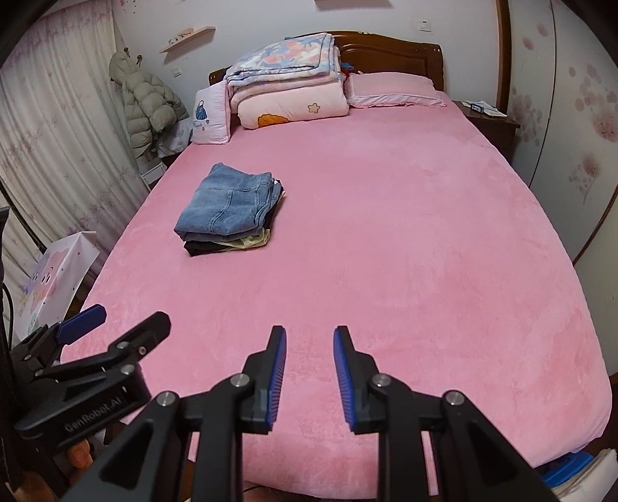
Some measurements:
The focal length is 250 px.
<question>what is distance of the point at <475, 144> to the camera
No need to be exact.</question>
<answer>35 inches.</answer>
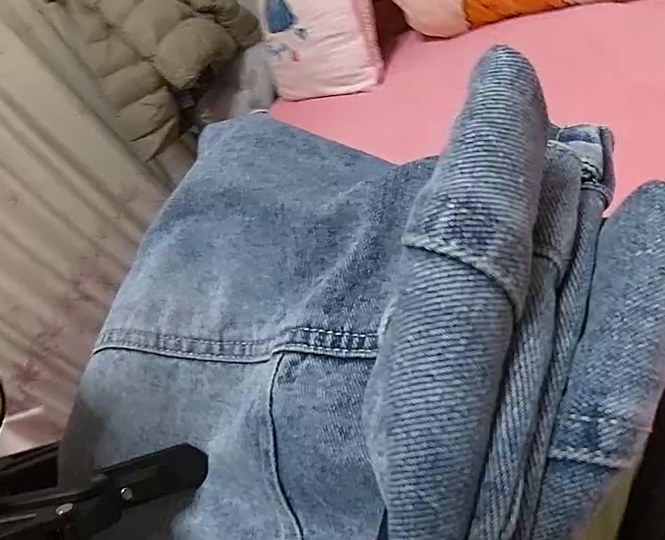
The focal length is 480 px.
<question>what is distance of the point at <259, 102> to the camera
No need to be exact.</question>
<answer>58 inches.</answer>
